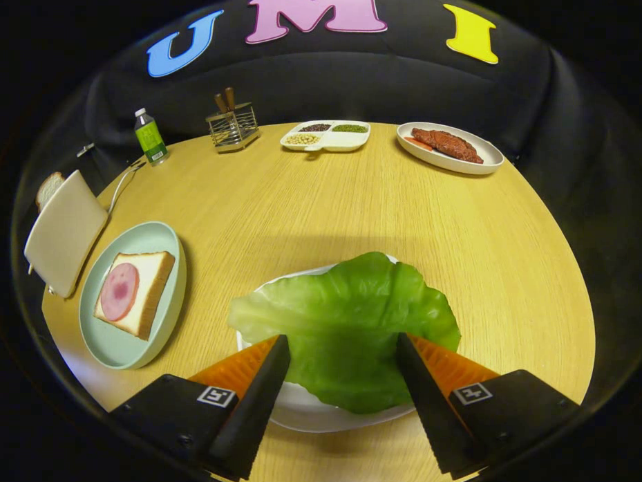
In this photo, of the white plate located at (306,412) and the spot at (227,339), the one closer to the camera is the white plate located at (306,412).
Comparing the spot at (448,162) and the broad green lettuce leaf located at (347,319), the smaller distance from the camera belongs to the broad green lettuce leaf located at (347,319).
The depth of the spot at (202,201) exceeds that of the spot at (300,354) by 19.1 centimetres.
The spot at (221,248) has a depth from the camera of 25.1 centimetres.
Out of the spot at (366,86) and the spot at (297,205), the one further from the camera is the spot at (366,86).
